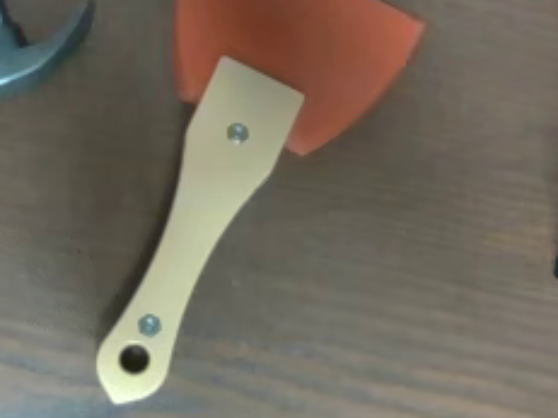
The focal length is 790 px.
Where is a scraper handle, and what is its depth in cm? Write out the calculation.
Position in the image: (247, 109)
Edge pixels: (111, 398), (265, 75)
Size in pixels = sqrt((265 - 111)**2 + (398 - 75)**2) = 358 px
Actual size ~ 12.7 cm
Distance from the camera = focal length * actual size / size in pixels = 790 * 12.7 / 358 = 28.0 cm
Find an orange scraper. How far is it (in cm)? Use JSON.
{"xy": [295, 44], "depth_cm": 29.3}
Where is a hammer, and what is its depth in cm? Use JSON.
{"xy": [1, 66], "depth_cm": 27.3}
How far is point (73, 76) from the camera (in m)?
0.29
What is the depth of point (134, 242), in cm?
28.8
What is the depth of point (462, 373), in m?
0.30
